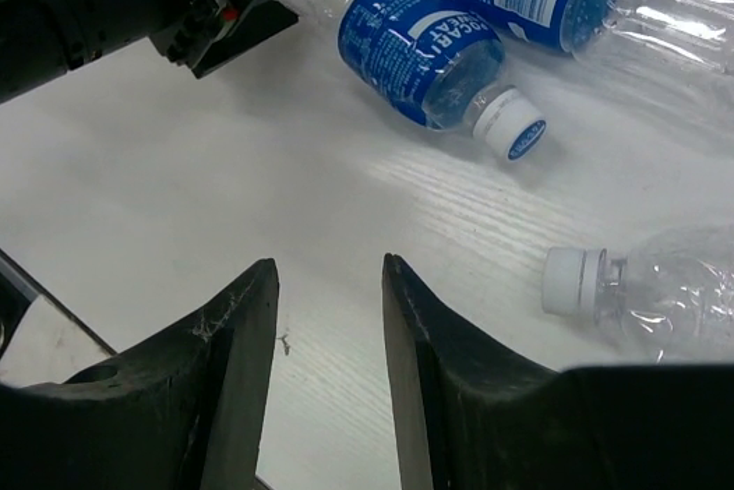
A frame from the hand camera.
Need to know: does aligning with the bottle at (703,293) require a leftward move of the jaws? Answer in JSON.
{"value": false}

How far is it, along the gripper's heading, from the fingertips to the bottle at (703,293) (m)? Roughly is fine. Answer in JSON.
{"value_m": 0.03}

